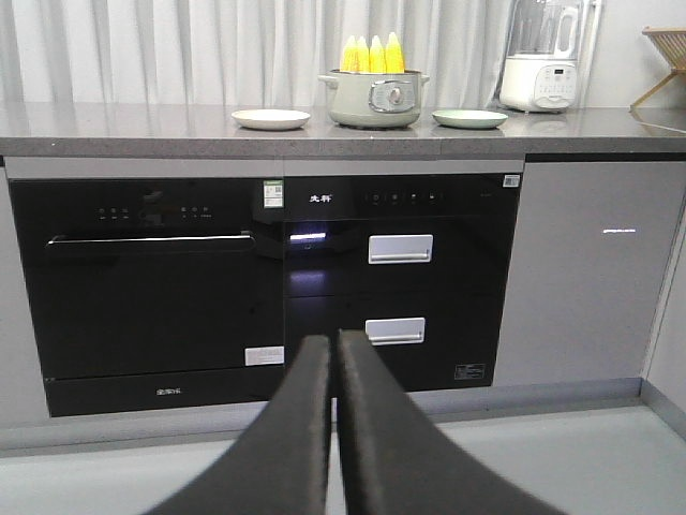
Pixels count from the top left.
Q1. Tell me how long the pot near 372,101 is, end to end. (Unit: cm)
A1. 23.5 cm or so.

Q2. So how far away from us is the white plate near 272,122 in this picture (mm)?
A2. Around 1259 mm.

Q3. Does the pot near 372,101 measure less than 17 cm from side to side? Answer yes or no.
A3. yes

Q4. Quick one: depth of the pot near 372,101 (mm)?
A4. Roughly 1278 mm.

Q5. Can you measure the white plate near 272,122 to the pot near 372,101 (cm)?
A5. About 24.5 cm apart.

